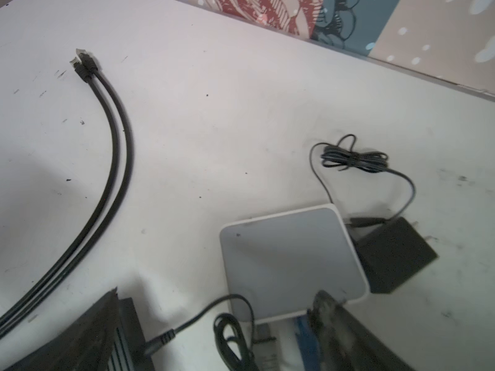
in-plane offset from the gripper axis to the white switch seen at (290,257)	right 5.9 cm, then down 3.4 cm
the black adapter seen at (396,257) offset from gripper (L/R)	right 13.6 cm
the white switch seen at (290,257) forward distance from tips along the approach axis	5.8 cm
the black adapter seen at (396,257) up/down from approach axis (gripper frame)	down 2.9 cm
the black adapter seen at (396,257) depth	15.5 cm
